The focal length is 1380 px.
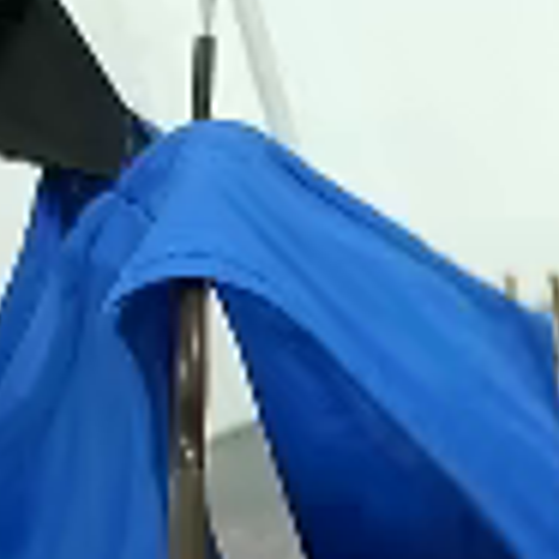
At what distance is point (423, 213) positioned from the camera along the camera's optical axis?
1.348 meters

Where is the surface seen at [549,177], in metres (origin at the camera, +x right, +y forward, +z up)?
(0.259, 1.383, 0.096)

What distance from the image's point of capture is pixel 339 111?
130.1 cm

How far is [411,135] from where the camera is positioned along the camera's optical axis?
132.7cm

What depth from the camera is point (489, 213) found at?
1.368 metres

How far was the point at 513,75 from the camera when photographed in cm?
134.6

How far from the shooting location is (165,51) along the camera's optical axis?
1.237 meters

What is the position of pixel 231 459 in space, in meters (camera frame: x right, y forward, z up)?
(-0.039, 1.131, -0.148)

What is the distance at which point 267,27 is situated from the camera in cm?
125.7

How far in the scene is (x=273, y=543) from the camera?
964 mm

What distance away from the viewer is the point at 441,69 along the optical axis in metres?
1.321
